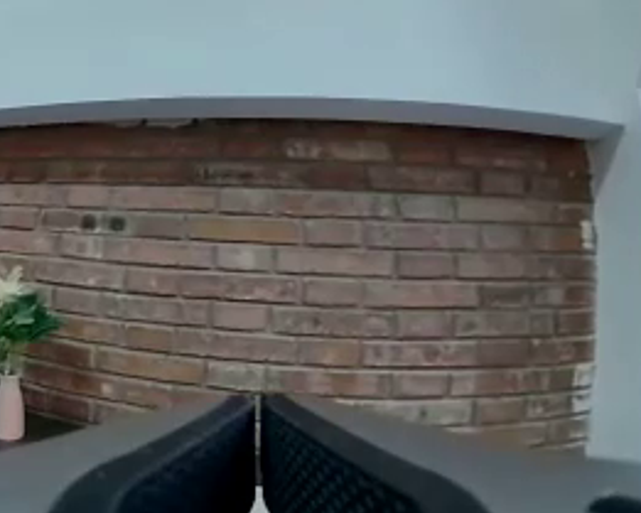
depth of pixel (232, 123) It's roughly 74.2 centimetres from the lens.
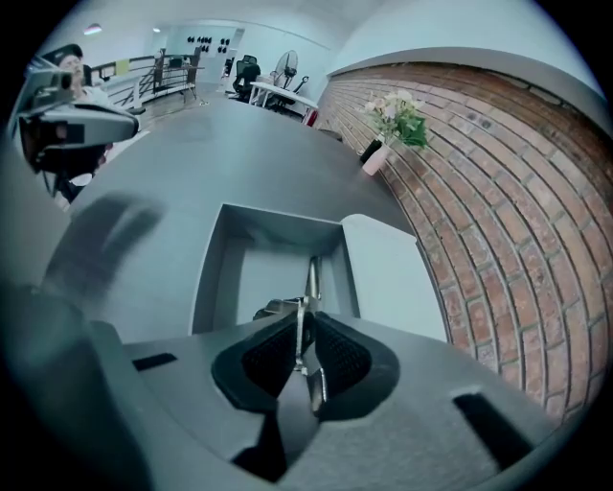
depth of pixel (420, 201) It's roughly 43.3 centimetres from the lens.
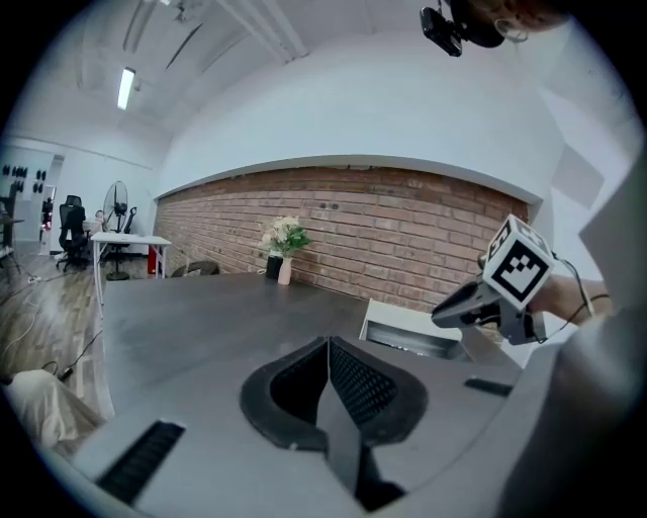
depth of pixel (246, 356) It's roughly 23.1 centimetres from the lens.
